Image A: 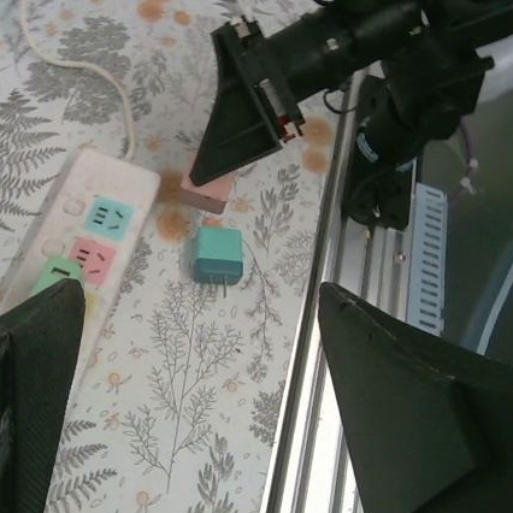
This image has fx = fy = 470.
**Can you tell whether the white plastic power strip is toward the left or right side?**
left

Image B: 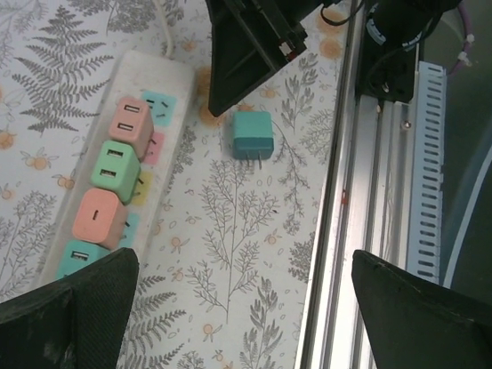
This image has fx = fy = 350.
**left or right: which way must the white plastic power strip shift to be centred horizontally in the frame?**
right

